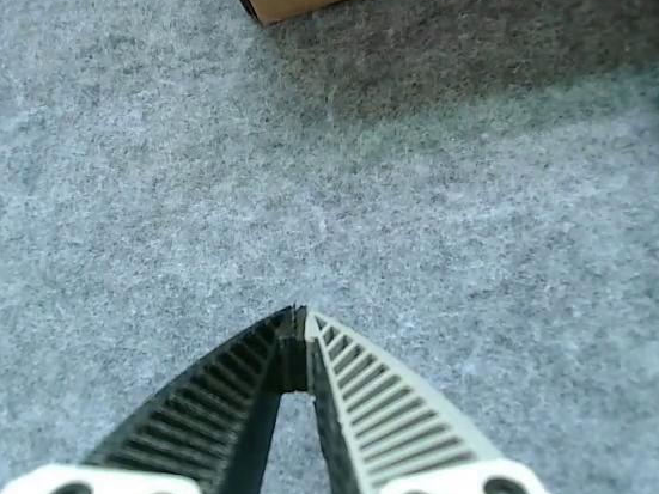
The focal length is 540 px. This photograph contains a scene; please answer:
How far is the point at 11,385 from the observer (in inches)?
5.56

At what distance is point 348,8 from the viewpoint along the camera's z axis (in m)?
0.147

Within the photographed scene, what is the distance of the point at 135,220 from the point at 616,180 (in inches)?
4.82

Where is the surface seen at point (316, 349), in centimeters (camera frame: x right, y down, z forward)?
(-0.3, 2.1, 11.2)

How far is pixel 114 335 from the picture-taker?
14.0cm

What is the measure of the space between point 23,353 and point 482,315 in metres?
0.119

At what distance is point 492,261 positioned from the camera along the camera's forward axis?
5.25 inches

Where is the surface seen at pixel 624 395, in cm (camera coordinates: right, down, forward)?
(6.7, 3.4, 12.6)

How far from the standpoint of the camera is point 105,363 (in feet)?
0.458

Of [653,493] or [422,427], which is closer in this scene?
[422,427]

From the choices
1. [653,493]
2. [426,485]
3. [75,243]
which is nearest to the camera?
[426,485]

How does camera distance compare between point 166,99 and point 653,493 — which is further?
point 166,99

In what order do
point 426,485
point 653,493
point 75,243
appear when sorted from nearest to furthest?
point 426,485
point 653,493
point 75,243

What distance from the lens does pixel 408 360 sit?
0.132m

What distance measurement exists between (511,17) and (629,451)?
0.109 m

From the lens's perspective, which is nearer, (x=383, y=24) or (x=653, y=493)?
(x=653, y=493)

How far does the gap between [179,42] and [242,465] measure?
0.379 ft

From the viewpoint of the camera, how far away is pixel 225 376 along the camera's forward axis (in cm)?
10.1

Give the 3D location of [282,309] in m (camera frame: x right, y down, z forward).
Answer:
(-0.011, 0.015, 0.126)

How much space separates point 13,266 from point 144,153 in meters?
0.047

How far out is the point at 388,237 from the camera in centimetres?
13.7

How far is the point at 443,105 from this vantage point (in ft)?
0.460
